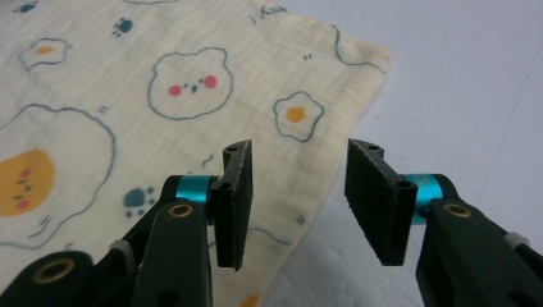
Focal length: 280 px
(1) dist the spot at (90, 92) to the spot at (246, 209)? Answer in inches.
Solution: 5.5in.
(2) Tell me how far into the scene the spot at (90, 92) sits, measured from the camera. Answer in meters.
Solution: 0.167m.
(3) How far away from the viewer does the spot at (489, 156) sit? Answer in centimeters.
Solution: 13.9cm.
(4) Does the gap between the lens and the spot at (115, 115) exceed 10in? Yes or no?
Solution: No.
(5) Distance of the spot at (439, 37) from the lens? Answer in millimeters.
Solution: 178mm.
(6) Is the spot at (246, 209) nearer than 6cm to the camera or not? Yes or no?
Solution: No.
